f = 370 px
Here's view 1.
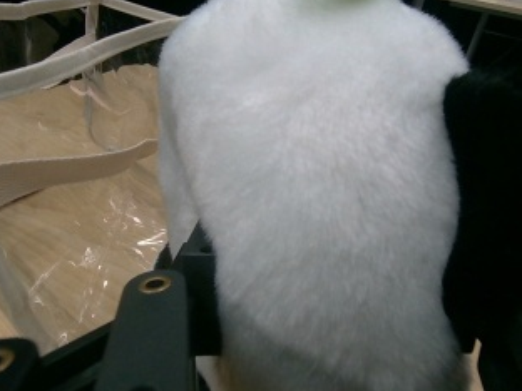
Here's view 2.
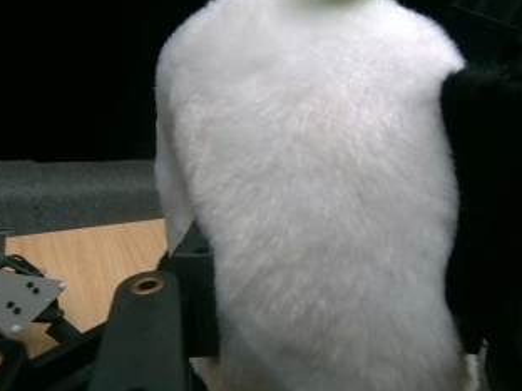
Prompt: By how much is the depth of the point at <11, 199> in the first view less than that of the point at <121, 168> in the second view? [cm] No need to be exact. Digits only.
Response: 138

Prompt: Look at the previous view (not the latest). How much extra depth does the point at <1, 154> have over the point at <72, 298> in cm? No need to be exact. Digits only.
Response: 16

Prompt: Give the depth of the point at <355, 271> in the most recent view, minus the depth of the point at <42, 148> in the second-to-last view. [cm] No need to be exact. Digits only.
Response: -43

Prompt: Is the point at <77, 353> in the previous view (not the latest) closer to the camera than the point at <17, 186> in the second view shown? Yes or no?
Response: yes

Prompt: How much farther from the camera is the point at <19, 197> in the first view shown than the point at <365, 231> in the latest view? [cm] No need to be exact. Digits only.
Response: 35

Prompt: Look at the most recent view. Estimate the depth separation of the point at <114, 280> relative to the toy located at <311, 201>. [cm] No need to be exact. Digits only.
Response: 41

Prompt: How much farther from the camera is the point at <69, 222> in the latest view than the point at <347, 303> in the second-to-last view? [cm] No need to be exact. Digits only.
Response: 137

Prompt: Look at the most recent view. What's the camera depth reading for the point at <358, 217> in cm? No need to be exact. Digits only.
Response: 7

